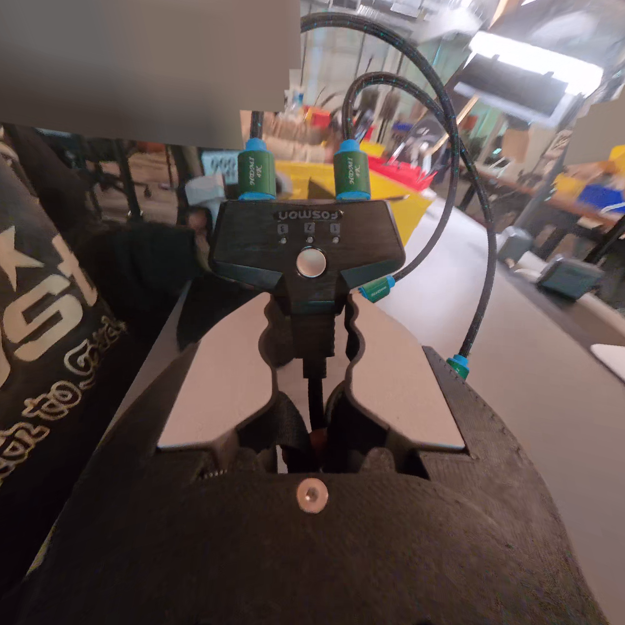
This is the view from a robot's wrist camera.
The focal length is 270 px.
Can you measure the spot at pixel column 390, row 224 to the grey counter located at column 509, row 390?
approx. 27.2 cm

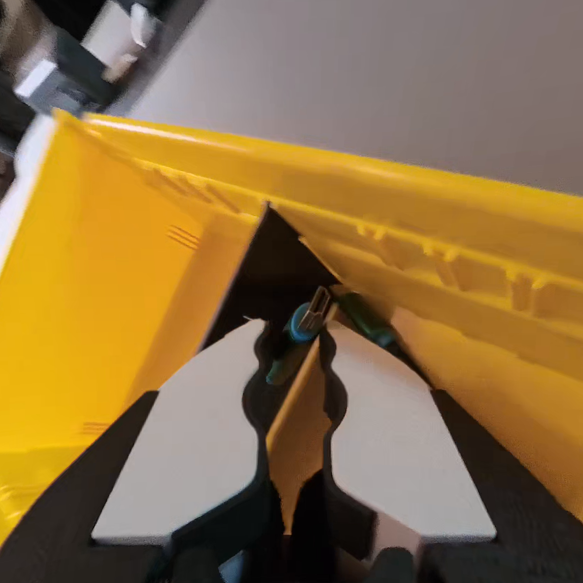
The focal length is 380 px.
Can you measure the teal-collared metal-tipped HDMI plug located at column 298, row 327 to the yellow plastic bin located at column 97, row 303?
approx. 18.1 cm

